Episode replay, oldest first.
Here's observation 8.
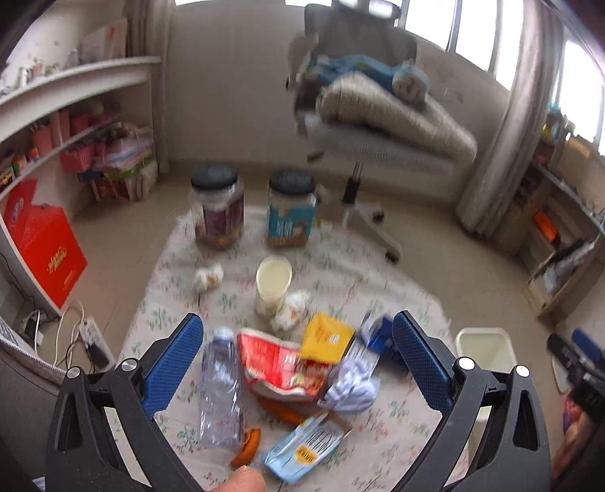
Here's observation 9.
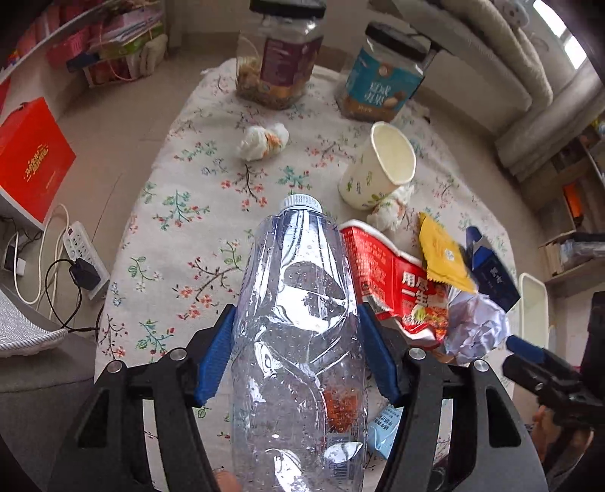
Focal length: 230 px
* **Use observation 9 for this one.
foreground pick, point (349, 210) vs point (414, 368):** Point (414, 368)
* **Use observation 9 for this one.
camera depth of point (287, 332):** 93 mm
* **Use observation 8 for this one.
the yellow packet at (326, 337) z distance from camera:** 343 mm
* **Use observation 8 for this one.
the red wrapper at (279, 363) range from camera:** 294 mm
